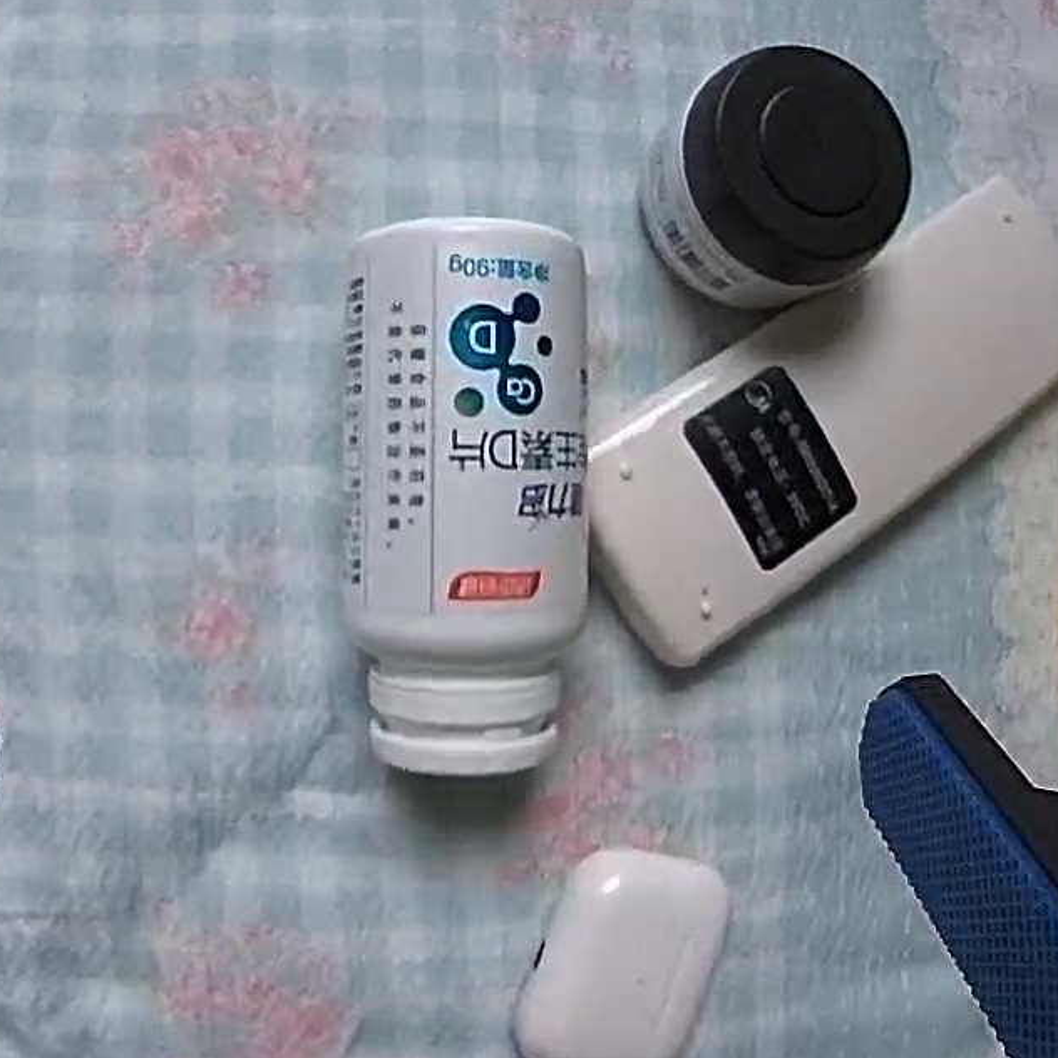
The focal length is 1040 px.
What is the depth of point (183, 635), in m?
0.215
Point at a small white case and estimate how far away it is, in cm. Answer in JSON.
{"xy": [631, 943], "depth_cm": 20.3}
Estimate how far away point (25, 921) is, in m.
0.198
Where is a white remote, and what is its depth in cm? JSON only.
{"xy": [817, 429], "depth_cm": 22.6}
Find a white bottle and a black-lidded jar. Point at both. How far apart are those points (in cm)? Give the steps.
White bottle: at (464, 407), depth ≈ 18.7 cm
Black-lidded jar: at (780, 179), depth ≈ 20.3 cm
Gap across the image ≈ 8.1 cm
Depth gap = 20.3 − 18.7 = 1.6 cm
Straight-line distance = √(gap across the image² + depth gap²) = √(8.1² + 1.6²) = 8.3 cm
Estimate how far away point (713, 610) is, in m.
0.218
